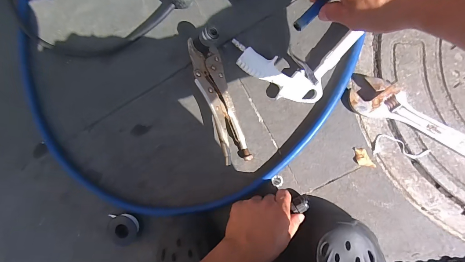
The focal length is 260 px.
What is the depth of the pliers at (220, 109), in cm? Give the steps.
Opposite edges: (189, 38), (231, 164)
Real span across the line of sight ≈ 22.9 cm
Span in the image = sqrt((231 - 189)^2 + (164 - 38)^2) = 133 px
Distance from the camera = focal length * real span / span in the image = 260 * 22.9 / 133 = 44.8 cm
